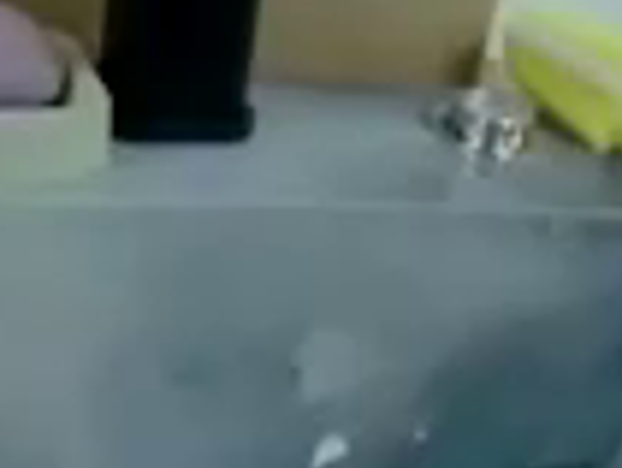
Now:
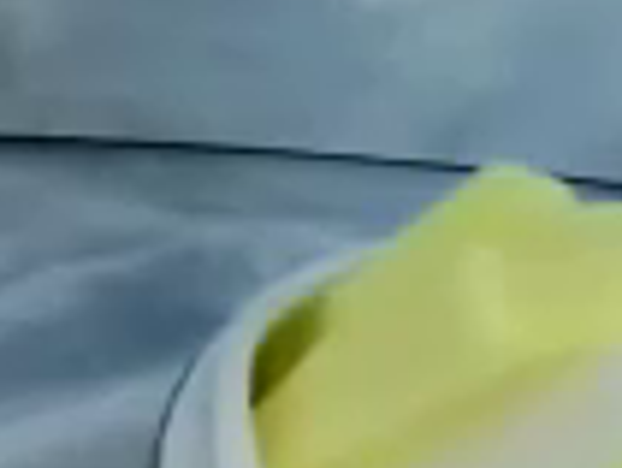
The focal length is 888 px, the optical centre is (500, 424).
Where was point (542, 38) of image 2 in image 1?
[453, 389]
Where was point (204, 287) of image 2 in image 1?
out of view
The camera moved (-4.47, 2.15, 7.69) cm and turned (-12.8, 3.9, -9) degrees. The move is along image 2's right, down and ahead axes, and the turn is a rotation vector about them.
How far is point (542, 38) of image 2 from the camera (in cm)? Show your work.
In image 1: (453, 389)
Lens distortion: too large to triangulate
Estimated depth ≈ 25.1 cm
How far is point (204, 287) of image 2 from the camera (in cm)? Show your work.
In image 1: out of view, so can't triangulate
Estimated depth ≈ 21.4 cm
